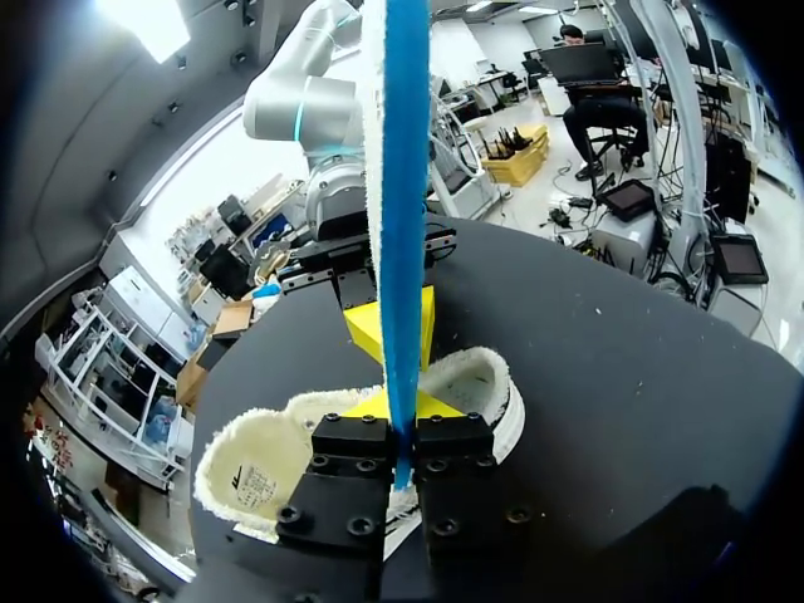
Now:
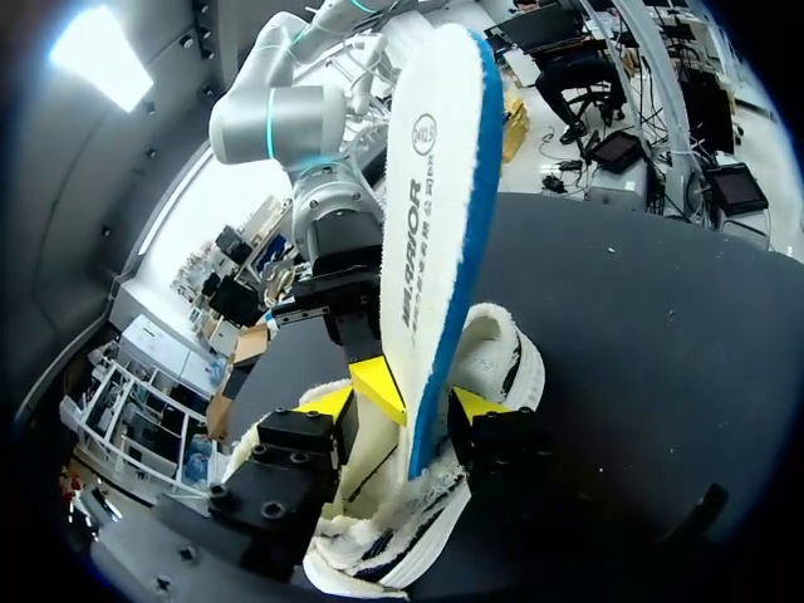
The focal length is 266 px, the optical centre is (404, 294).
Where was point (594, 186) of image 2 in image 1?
[599, 229]
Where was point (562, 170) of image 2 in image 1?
[571, 205]
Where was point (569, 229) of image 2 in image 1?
[563, 281]
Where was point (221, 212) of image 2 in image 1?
[229, 180]
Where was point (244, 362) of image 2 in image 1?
[224, 335]
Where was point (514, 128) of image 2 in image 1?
[533, 155]
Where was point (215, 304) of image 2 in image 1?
[205, 270]
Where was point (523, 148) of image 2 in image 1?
[537, 176]
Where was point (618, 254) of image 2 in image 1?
[604, 316]
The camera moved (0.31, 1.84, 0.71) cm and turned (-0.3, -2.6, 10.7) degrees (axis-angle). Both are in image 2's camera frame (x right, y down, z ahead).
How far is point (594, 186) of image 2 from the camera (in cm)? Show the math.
In image 1: (599, 229)
Lens distortion: too large to triangulate
Estimated depth: about 72.4 cm
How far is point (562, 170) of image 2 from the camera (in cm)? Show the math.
In image 1: (571, 205)
Lens distortion: too large to triangulate
Estimated depth: about 136.8 cm
